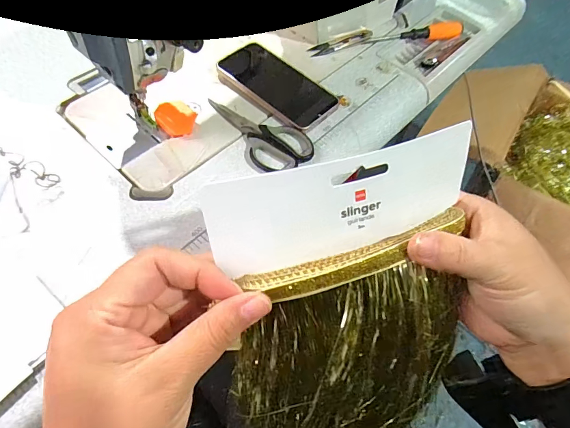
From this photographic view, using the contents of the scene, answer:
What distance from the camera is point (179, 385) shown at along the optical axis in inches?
6.66

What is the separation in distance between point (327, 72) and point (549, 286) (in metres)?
0.392

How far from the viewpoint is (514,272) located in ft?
0.683

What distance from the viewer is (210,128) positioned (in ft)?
1.465

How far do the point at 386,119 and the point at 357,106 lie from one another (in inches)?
1.58

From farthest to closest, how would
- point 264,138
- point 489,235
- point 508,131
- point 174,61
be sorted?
point 508,131 > point 264,138 > point 174,61 > point 489,235

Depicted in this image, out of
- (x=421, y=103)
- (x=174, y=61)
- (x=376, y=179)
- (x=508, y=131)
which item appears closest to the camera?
(x=376, y=179)

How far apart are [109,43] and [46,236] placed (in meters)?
0.183

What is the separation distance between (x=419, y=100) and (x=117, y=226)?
16.21 inches

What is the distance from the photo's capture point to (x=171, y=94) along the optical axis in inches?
18.61

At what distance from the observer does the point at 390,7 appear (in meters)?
0.575

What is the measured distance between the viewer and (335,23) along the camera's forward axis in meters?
0.533

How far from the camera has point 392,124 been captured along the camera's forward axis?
479 mm

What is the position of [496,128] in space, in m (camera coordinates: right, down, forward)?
(0.498, -0.200, 0.898)

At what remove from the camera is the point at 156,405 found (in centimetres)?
16.3

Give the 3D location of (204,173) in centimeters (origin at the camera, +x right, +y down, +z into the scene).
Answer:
(-8.7, -4.4, 41.1)

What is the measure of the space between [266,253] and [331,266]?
35mm

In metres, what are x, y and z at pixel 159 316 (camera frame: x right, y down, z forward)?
(-0.066, 0.054, 0.202)

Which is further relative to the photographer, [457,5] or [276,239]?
[457,5]

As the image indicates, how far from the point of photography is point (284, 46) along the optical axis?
0.540 meters

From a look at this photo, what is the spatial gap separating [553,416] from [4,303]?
1.356 feet

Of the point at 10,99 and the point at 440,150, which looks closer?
the point at 440,150

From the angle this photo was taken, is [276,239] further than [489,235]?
No
